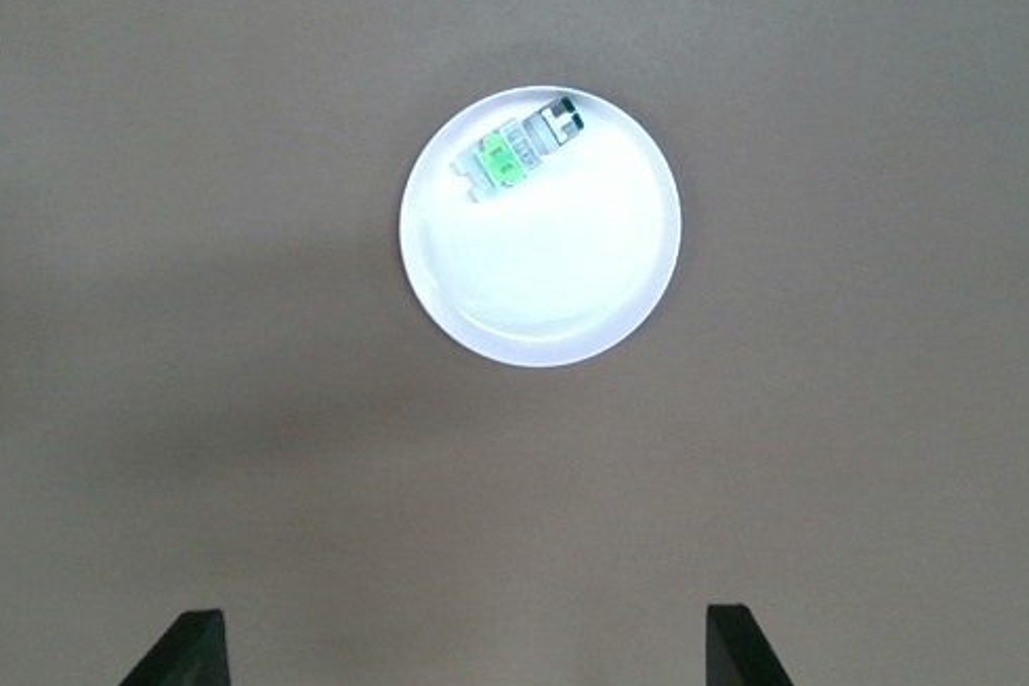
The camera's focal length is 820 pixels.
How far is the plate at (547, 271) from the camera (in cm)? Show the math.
True size ≈ 18.5 cm
Edge pixels: (539, 87), (539, 366)
Size in the image = 366 − 87 = 279 px
Distance from the camera = focal length × true size ÷ size in the image = 820 × 18.5 ÷ 279 = 54.4 cm
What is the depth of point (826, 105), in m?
0.540
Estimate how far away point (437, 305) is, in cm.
54.7
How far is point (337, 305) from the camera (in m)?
0.554
